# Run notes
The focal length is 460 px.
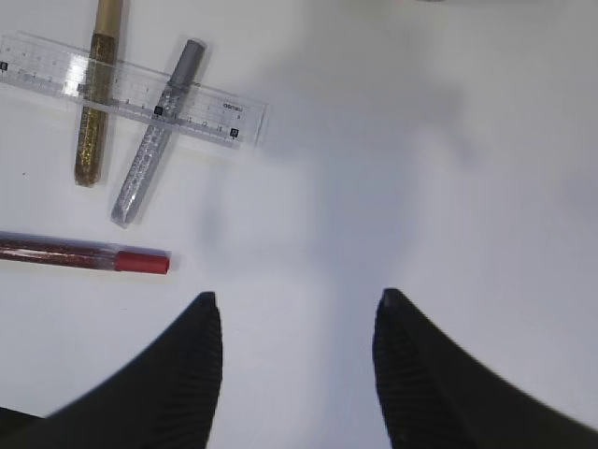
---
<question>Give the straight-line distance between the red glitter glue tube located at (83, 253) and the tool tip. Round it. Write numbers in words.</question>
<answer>Twenty-three centimetres.</answer>
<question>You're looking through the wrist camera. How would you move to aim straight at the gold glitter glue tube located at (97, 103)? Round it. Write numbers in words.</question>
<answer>Twelve centimetres left, one centimetre up.</answer>
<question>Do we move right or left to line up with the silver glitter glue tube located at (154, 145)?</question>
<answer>Left.</answer>
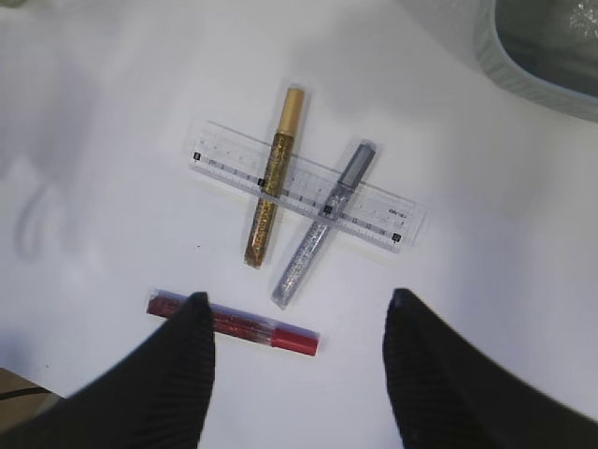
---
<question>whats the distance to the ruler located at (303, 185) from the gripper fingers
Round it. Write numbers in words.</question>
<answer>Twenty-one centimetres.</answer>
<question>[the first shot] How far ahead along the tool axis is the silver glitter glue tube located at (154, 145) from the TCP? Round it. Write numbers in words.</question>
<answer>Twenty centimetres.</answer>
